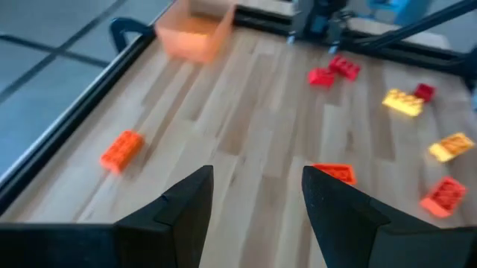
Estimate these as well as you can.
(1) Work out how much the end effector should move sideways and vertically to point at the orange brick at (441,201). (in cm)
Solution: 28.7 cm to the right / 15.5 cm down.
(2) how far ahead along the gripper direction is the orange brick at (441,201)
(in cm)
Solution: 20.3 cm.
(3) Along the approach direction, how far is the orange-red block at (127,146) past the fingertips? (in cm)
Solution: 24.5 cm.
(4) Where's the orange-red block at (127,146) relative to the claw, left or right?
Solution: Left.
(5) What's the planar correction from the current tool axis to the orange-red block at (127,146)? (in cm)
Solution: 18.5 cm to the left / 8.5 cm down.
